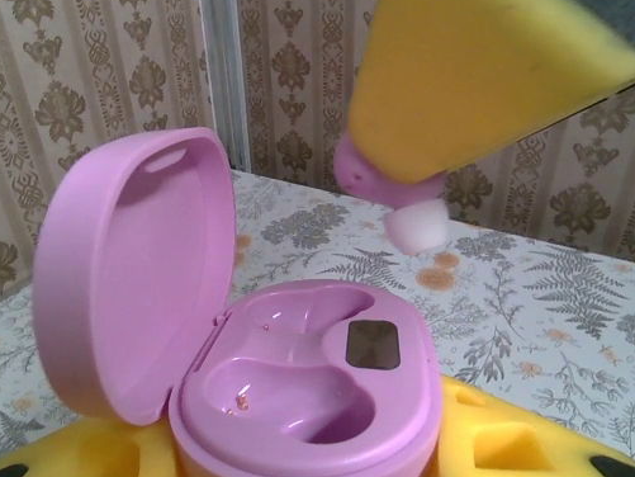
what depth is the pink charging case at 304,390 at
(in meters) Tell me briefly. The depth is 0.076 m.
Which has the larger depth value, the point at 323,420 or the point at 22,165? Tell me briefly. The point at 22,165 is the farther one.
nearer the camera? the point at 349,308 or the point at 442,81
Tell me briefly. The point at 442,81.
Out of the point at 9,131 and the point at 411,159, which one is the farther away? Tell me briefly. The point at 9,131 is more distant.
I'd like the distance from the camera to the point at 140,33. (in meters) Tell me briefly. It's about 0.643 m away.
